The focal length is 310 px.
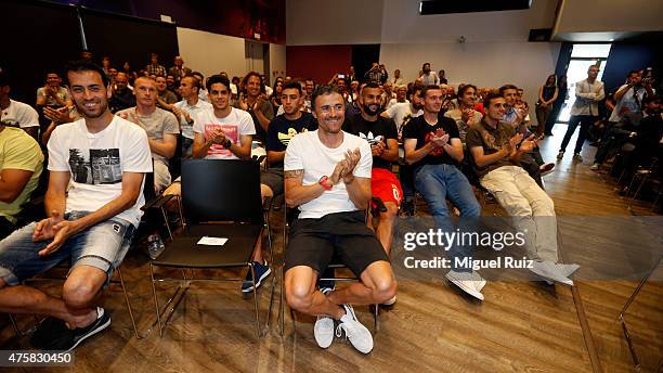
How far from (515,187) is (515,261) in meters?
0.65

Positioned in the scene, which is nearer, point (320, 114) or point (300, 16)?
point (320, 114)

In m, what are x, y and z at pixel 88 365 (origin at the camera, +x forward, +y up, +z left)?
(1.63, -0.96, 1.30)

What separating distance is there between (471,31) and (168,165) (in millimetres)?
11280

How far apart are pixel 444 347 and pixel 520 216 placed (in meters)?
1.29

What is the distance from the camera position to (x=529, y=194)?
2.57 meters

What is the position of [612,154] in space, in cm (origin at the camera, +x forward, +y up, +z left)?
(541, 56, -497)

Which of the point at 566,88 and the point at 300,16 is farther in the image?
the point at 300,16

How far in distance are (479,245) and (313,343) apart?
6.14 ft

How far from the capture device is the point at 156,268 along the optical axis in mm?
2492

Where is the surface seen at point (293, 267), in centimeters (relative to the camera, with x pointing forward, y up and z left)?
(159, -42, 20)

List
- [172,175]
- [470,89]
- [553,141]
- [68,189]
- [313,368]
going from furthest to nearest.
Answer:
[553,141], [470,89], [172,175], [68,189], [313,368]

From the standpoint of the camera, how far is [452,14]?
10.7 meters

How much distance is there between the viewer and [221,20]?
1013cm

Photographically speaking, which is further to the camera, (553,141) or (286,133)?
(553,141)

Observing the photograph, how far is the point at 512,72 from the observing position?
1042 centimetres

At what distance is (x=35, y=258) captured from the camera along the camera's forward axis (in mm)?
1612

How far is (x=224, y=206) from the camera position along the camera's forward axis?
2.07 m

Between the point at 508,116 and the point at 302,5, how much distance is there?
12285mm

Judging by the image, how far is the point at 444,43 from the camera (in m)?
11.1

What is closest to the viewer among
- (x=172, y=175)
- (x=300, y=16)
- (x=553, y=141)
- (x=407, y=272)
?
(x=407, y=272)

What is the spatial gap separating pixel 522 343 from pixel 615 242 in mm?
2023

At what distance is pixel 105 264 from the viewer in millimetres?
1600
